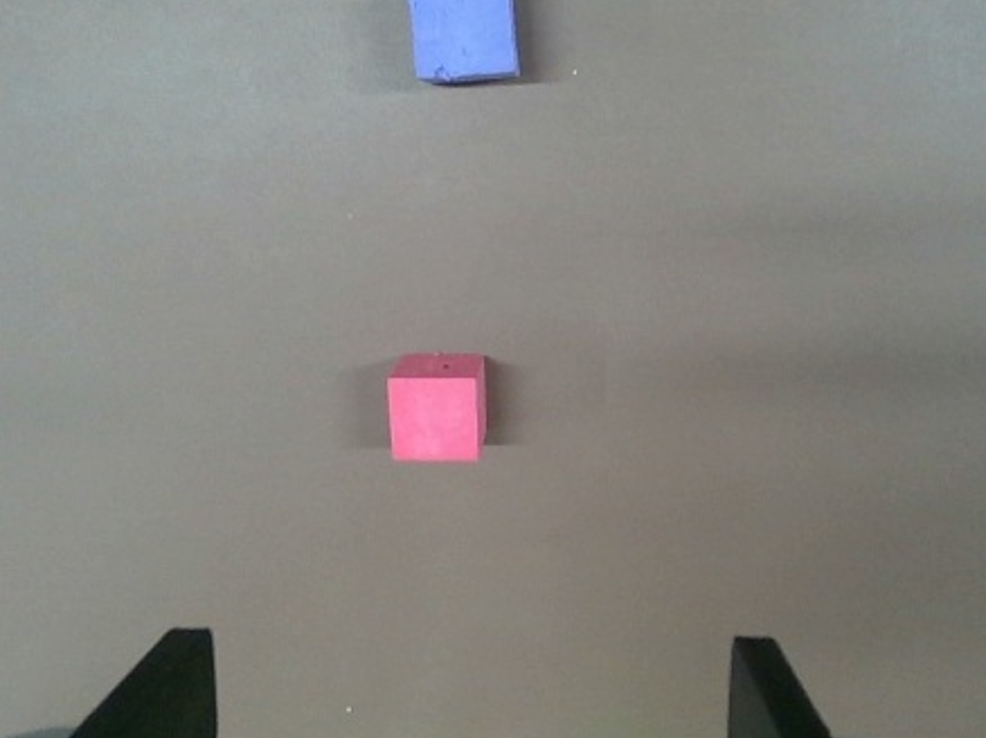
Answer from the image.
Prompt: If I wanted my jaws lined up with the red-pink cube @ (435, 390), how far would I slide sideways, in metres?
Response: left: 0.05 metres

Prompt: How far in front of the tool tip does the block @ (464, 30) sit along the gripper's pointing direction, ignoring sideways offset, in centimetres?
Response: 38 centimetres

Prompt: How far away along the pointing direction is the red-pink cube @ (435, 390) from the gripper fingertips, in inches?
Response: 17 inches

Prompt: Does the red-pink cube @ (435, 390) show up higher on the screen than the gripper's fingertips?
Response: yes

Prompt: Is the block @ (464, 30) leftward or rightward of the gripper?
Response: left

